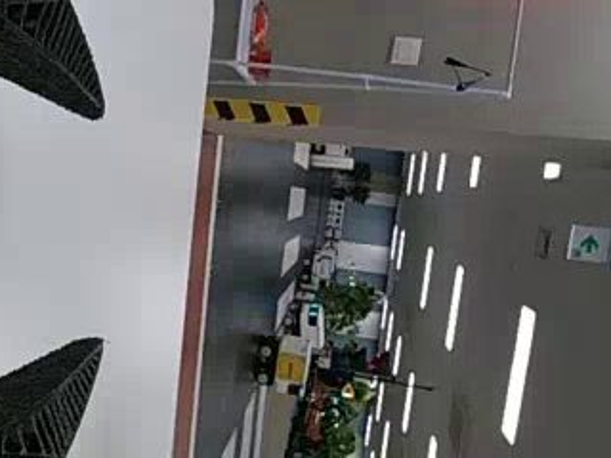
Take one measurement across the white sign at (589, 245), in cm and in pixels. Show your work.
Actual size ~ 21.9 cm
Edge pixels: (588, 262), (591, 228)
Size in the image = sqrt((591 - 588)**2 + (262 - 228)**2) = 34 px
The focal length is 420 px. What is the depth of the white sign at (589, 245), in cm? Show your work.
Distance from the camera = focal length * actual size / size in the image = 420 * 21.9 / 34 = 270.5 cm
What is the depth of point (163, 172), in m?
0.44
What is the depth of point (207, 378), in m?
3.57
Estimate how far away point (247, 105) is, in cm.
207.0
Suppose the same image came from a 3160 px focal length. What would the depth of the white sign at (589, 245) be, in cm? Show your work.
Distance from the camera = focal length * actual size / size in the image = 3160 * 21.9 / 34 = 2035.4 cm
